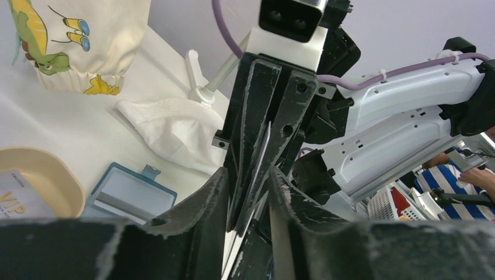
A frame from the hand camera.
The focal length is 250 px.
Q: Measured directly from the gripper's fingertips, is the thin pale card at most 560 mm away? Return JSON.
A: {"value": true}
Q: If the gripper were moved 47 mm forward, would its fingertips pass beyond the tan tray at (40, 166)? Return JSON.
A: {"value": false}
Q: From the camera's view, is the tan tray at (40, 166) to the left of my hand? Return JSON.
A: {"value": true}
